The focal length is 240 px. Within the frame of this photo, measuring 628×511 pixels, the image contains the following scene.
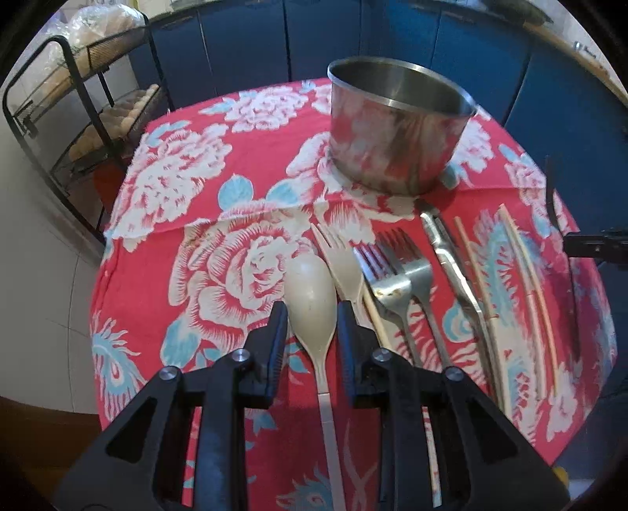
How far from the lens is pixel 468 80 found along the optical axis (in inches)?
19.38

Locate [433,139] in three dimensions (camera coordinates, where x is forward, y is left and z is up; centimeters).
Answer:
(13.2, -8.2, 7.3)

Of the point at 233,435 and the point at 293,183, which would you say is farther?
the point at 293,183

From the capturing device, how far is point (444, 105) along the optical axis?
6.64 inches

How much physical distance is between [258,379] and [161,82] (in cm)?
78.1

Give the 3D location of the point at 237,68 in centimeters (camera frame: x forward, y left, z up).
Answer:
(87.6, 34.7, 87.5)

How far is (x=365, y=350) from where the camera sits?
0.085 meters

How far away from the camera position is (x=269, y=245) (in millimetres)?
164

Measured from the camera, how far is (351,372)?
7.6 centimetres

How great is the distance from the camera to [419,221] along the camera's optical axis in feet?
0.562

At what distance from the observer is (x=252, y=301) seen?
0.145m

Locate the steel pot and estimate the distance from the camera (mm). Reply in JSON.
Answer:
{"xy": [397, 130], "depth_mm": 132}

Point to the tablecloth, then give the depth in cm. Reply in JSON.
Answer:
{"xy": [165, 252], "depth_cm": 16.5}

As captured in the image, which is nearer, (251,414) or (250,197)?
(251,414)

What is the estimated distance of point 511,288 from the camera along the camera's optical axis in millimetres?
140

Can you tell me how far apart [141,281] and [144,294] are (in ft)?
0.039

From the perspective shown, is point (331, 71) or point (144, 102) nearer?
point (331, 71)

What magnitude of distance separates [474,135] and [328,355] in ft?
1.068

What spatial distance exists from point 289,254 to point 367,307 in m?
0.061
